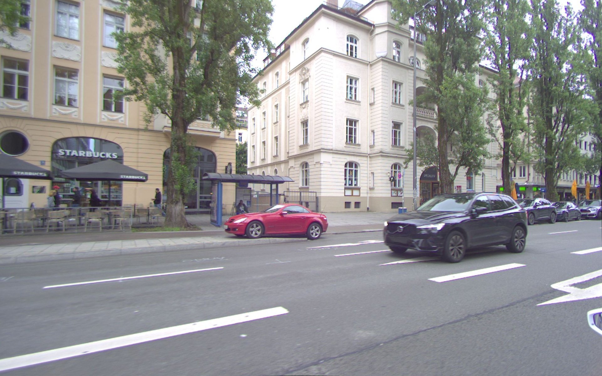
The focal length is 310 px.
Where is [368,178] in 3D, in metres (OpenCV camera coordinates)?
(6.39, -1.16, 30.42)

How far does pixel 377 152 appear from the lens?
96.1 ft

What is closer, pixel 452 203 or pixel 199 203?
pixel 452 203

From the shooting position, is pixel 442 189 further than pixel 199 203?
No

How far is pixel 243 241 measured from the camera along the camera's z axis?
10166 mm

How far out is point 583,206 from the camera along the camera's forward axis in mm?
24644

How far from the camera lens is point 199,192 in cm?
2244

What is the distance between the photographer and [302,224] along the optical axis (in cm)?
1161

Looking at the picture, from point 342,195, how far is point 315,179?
2.96 m

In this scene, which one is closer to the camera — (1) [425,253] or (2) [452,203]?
(1) [425,253]

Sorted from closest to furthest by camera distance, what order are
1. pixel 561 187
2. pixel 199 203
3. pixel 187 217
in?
pixel 187 217 → pixel 199 203 → pixel 561 187

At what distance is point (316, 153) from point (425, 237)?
67.6ft

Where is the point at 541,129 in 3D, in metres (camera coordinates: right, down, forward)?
(27.65, -6.84, 35.91)

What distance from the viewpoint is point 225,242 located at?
9870 millimetres

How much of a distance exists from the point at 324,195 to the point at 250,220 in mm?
17462

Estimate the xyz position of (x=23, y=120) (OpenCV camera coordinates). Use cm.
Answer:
(-1585, -378, 1747)

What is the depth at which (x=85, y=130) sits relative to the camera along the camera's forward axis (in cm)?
1892

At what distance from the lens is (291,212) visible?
37.5 ft

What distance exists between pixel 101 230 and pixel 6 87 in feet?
51.5

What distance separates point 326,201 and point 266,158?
49.6 ft

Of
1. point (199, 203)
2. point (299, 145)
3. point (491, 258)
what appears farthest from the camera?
point (299, 145)

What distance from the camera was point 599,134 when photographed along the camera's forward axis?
1560 inches

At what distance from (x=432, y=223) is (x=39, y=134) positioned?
2144 centimetres
